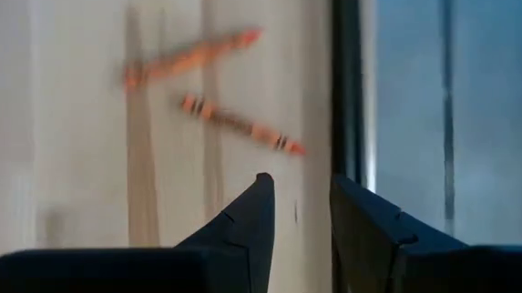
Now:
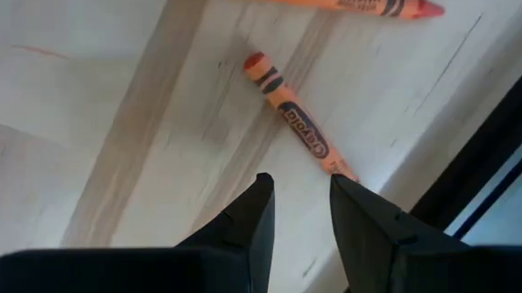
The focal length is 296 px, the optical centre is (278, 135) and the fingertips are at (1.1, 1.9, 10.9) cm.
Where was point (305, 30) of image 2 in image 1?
[202, 75]
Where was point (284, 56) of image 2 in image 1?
[198, 91]
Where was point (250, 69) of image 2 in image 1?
[184, 105]
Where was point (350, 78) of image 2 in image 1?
[240, 84]
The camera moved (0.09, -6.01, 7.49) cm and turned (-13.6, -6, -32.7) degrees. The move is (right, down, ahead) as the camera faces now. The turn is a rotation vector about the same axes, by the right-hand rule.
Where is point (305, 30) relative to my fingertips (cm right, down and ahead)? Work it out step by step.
Same point in image 1: (202, 75)
Lens distortion: small
Without the rotation = (202, 75) rotated by (13.6, 6, 32.7) degrees = (295, -25)
Shift in y = -25 - 30 = -55 px
Pixels from centre = -25 - 135 = -160 px
Depth = (focal length × move down - pixels from centre × move ahead) / shift = (296 × (-6.01) - (-160) × 7.49) / (-55) = (-1778.96 - (-1198.4)) / (-55) = -580.56 / (-55) = 10.6 cm
Right of the camera = (x - centre x) × depth / focal length = (305 - 278) × 10.6 / 296 = 1.0 cm
Down from the camera = (y - centre y) × depth / focal length = (30 - 135) × 10.6 / 296 = -3.8 cm
Offset = (right, down, depth) - fingertips = (1.0, -3.8, 10.6) - (1.1, 1.9, 10.9) = (-0.1, -5.7, -0.3) cm
Between the fingers? no
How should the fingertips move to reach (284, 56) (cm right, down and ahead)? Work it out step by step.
Same point in image 1: (198, 91)
Lens distortion: small
Without the rotation = (198, 91) rotated by (13.6, 6, 32.7) degrees = (283, -11)
Shift in y = -11 - 56 = -67 px
Pixels from centre = -11 - 135 = -146 px
Depth = (focal length × move down - pixels from centre × move ahead) / shift = (296 × (-6.01) - (-146) × 7.49) / (-67) = (-1778.96 - (-1093.54)) / (-67) = -685.42 / (-67) = 10.2 cm
Right of the camera = (x - centre x) × depth / focal length = (284 - 278) × 10.2 / 296 = 0.2 cm
Down from the camera = (y - centre y) × depth / focal length = (56 - 135) × 10.2 / 296 = -2.7 cm
Offset = (right, down, depth) - fingertips = (0.2, -2.7, 10.2) - (1.1, 1.9, 10.9) = (-0.9, -4.6, -0.7) cm
Between the fingers? no
